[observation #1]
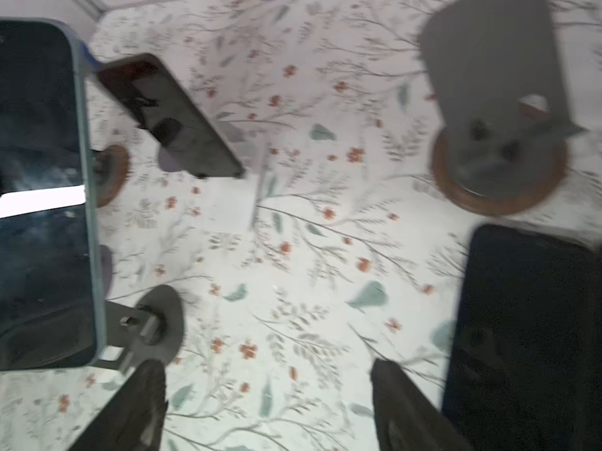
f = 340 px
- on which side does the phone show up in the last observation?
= left
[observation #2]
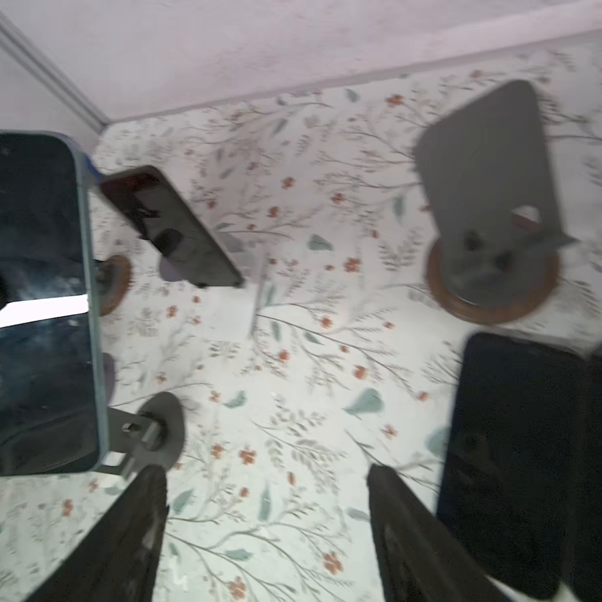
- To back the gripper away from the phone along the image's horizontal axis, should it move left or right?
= right
